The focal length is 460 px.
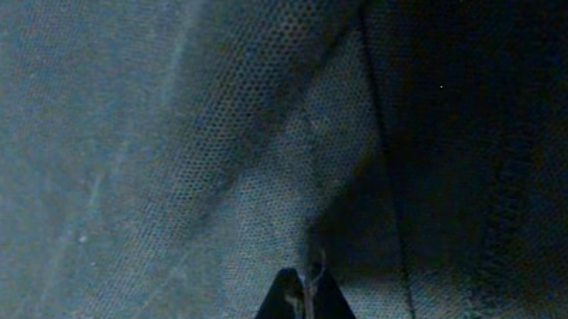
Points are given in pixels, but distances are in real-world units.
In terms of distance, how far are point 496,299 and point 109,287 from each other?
0.10 metres

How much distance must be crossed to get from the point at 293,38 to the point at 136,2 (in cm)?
4.2

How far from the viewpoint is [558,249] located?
80 mm

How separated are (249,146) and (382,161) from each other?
2.7cm

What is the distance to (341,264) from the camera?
10.0 cm

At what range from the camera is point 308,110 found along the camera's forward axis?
91 millimetres

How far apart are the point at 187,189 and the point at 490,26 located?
0.07 metres

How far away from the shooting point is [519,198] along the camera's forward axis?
0.08 meters

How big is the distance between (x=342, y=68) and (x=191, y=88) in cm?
3.0

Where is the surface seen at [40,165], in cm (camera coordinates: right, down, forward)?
(-6.9, 0.2, 13.3)

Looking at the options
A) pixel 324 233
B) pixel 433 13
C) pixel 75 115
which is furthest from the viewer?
pixel 75 115

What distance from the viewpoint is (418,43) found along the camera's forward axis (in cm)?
7.8

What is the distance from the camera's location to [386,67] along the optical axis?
0.268 feet

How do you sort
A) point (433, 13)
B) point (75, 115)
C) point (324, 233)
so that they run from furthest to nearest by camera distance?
point (75, 115), point (324, 233), point (433, 13)

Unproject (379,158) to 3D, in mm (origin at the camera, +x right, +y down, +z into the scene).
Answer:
(19, 0, 88)

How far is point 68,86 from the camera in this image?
0.385 ft

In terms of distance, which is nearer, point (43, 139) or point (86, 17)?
point (86, 17)

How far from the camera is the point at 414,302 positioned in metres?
0.10

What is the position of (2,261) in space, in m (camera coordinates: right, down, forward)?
(-0.094, 0.034, 0.158)

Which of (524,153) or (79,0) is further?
(79,0)

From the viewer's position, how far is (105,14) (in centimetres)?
10.5

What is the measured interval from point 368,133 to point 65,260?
10.3 centimetres

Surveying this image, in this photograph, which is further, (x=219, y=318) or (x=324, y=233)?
(x=219, y=318)
